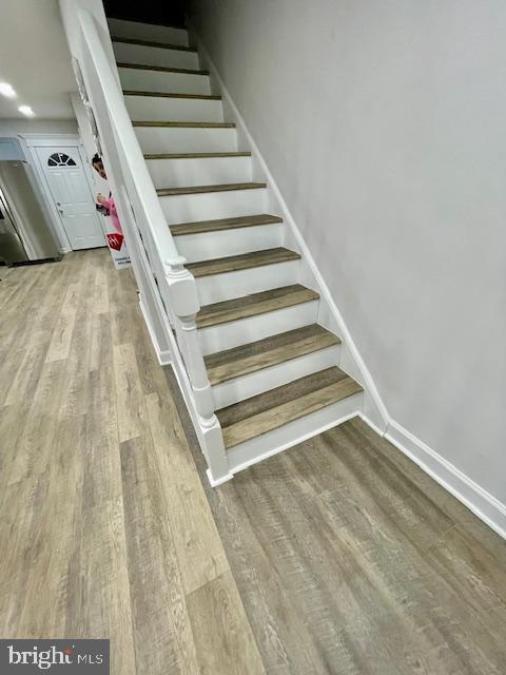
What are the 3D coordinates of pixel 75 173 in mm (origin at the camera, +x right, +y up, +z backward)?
(-3753, 3463, -6016)

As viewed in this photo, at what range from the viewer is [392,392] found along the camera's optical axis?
146cm

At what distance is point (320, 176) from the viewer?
157 cm

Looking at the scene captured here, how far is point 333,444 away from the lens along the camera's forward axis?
153cm

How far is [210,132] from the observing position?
7.20 feet

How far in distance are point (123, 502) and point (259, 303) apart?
123 centimetres

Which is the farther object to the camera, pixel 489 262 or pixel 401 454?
pixel 401 454

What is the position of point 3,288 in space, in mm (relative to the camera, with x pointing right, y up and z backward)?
(-3807, 749, -4348)

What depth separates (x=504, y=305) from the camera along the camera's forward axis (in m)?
0.94

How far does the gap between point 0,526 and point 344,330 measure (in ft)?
6.27

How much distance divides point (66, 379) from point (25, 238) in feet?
15.9

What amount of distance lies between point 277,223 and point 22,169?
5.94 m

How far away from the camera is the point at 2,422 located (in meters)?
1.83

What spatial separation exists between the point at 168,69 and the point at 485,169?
2690mm

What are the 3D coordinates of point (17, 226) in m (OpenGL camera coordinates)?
(-4.42, 2.08, -5.34)

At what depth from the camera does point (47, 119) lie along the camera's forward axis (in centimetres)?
542

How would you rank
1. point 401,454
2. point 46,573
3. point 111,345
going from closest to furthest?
point 46,573
point 401,454
point 111,345

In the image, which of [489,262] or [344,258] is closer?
[489,262]

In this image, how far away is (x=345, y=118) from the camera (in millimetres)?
1329

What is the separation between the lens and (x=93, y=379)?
2164 mm

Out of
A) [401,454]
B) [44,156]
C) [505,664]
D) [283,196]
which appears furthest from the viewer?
[44,156]

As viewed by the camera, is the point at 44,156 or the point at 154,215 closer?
the point at 154,215

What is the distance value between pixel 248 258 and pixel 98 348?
1.65 metres
